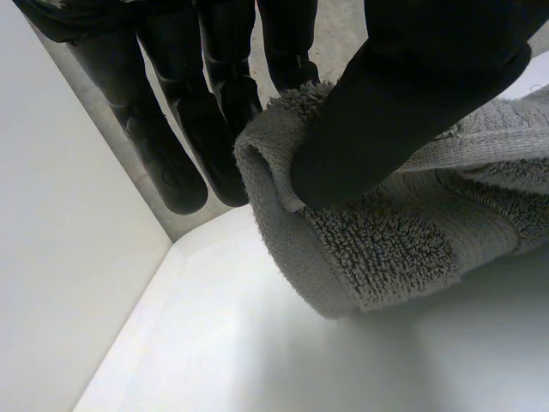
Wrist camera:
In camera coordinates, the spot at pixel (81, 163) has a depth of 511 mm.
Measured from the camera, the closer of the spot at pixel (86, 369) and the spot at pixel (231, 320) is the spot at pixel (231, 320).
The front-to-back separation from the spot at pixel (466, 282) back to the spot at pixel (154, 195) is 466 mm.
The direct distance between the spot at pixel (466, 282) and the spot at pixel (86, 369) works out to 359 mm.
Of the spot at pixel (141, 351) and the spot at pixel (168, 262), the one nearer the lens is the spot at pixel (141, 351).
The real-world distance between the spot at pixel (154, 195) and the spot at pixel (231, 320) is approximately 434 mm.
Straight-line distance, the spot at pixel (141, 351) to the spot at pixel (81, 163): 321 mm.
